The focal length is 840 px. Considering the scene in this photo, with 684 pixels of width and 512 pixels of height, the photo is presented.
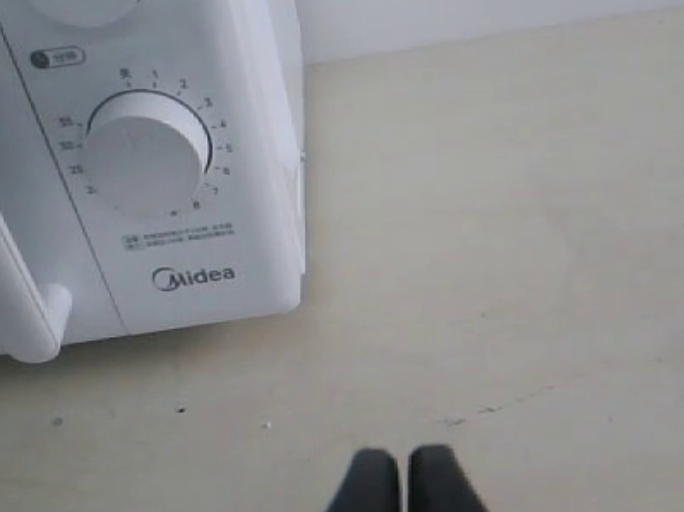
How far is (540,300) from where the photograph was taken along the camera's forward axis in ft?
1.319

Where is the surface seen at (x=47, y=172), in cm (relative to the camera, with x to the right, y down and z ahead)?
(-11.4, -3.2, 34.2)

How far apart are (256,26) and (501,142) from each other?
0.225 metres

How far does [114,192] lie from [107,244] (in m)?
0.033

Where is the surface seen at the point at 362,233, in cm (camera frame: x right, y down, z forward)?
(1.2, -1.2, 47.2)

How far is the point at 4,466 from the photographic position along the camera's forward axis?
36.8 cm

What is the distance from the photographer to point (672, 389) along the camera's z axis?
1.126ft

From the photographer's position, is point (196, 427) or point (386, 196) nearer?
point (196, 427)

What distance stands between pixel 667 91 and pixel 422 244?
22.5 centimetres

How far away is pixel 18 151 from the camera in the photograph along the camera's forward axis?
1.115 ft

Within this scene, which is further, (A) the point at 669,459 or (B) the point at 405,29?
(B) the point at 405,29

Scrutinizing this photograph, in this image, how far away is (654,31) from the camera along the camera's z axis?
0.636 metres

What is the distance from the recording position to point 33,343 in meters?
0.356

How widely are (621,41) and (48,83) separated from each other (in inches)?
17.85

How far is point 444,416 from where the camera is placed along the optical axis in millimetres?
351

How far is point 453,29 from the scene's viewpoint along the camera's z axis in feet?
2.163

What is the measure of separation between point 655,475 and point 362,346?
0.470ft

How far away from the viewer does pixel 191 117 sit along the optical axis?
1.076 ft

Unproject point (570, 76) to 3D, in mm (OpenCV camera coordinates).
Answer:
(161, -127, 593)

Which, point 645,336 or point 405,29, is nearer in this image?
point 645,336

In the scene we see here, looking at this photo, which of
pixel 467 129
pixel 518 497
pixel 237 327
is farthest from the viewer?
pixel 467 129

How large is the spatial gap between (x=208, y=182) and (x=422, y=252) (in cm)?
14.3

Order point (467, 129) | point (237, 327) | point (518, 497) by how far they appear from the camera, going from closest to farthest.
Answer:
point (518, 497), point (237, 327), point (467, 129)
